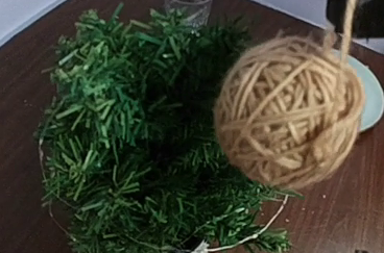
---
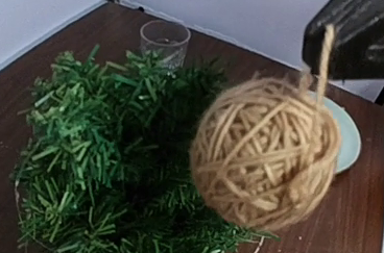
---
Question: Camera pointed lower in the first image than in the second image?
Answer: yes

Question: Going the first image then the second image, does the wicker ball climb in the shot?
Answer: no

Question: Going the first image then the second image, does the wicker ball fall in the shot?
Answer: yes

